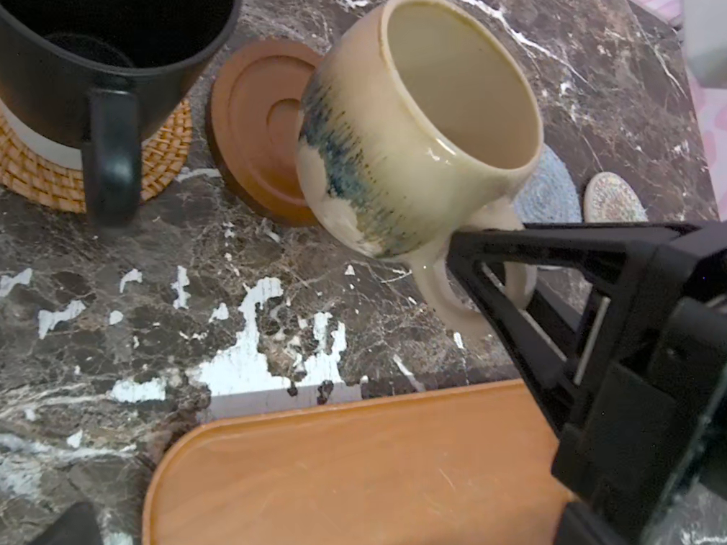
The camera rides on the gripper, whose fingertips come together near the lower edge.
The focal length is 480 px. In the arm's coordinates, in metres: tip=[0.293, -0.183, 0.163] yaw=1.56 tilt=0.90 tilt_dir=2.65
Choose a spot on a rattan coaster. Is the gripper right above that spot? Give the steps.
Rattan coaster: at (41, 180)
Spot straight below the gripper: (144, 466)
Gap right in the picture ≈ -0.058 m
Gap up in the picture ≈ 0.116 m
Picture right, in the arm's axes = (cos(yaw), sin(yaw)) = (cos(1.56), sin(1.56)) = (0.011, 1.000)
Picture up, in the arm's axes = (-sin(yaw), cos(yaw)) = (-1.000, 0.011)
Move = gap right × picture right + gap up × picture up = -0.058 × (0.011, 1.000) + 0.116 × (-1.000, 0.011) = (-0.117, -0.057) m
New position = tip + move = (0.293, -0.183) + (-0.117, -0.057) = (0.176, -0.240) m
Distance to move = √((-0.117)² + (-0.057)²) = 0.130 m
Lined up (within 0.02 m)? 0.130 ≥ 0.02, so no
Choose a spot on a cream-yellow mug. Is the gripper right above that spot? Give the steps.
Cream-yellow mug: at (420, 135)
Spot straight below the gripper: (144, 466)
Gap right in the picture ≈ 0.056 m
Gap up in the picture ≈ 0.110 m
Picture right, in the arm's axes = (cos(yaw), sin(yaw)) = (cos(1.56), sin(1.56)) = (0.011, 1.000)
Picture up, in the arm's axes = (-sin(yaw), cos(yaw)) = (-1.000, 0.011)
Move = gap right × picture right + gap up × picture up = 0.056 × (0.011, 1.000) + 0.110 × (-1.000, 0.011) = (-0.109, 0.057) m
New position = tip + move = (0.293, -0.183) + (-0.109, 0.057) = (0.184, -0.126) m
Distance to move = √((-0.109)² + 0.057²) = 0.123 m
Lined up (within 0.02 m)? 0.123 ≥ 0.02, so no
